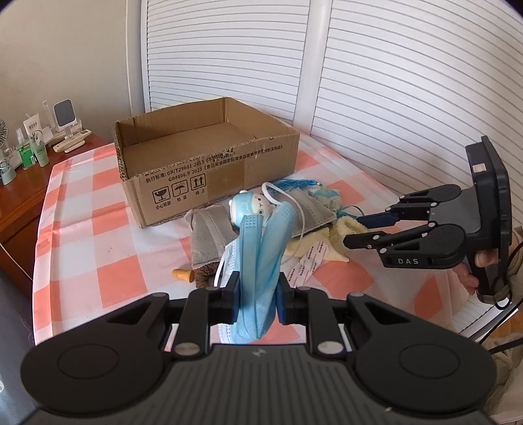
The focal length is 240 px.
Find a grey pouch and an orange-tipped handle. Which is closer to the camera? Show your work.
Grey pouch: at (211, 228), depth: about 26.7 cm
Orange-tipped handle: at (186, 275), depth: about 23.7 cm
Depths: 23.7 < 26.7
Closer to the camera: orange-tipped handle
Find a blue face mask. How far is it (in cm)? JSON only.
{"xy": [255, 254], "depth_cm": 13.9}
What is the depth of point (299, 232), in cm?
27.9
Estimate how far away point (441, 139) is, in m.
0.383
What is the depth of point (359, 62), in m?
0.403
